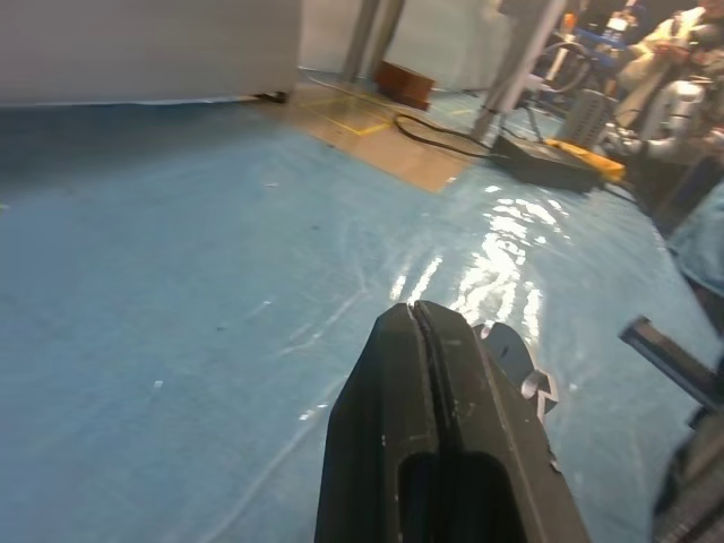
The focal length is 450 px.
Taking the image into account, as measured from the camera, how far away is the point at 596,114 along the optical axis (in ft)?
2.910

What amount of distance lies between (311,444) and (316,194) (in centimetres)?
28.6

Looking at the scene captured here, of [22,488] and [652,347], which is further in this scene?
[652,347]

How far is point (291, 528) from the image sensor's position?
17.3 centimetres

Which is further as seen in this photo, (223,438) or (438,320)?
(223,438)

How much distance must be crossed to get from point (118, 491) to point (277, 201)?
11.05 inches

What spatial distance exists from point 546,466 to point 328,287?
26.1 centimetres

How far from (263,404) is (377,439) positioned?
0.555 feet

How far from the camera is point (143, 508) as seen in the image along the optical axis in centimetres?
16.0

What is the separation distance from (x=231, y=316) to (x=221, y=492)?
0.352 feet

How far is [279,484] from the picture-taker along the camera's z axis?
0.611 feet

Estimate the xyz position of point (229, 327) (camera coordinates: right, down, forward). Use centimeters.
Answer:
(-7.6, 2.9, 25.2)

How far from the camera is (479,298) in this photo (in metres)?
0.373

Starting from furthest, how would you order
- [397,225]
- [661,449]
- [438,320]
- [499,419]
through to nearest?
1. [397,225]
2. [661,449]
3. [438,320]
4. [499,419]

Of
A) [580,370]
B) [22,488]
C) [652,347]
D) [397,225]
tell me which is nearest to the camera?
[22,488]

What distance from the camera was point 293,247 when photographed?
345 mm

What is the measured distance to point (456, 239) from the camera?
457mm

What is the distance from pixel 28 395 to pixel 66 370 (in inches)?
0.70

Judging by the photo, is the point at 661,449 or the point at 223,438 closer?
the point at 223,438

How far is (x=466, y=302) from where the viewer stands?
14.22 inches

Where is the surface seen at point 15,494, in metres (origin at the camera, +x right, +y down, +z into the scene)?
(-0.120, 0.075, 0.151)

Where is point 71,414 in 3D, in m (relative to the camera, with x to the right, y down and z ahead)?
(-0.120, 0.056, 0.180)

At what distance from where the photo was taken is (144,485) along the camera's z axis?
0.547 ft
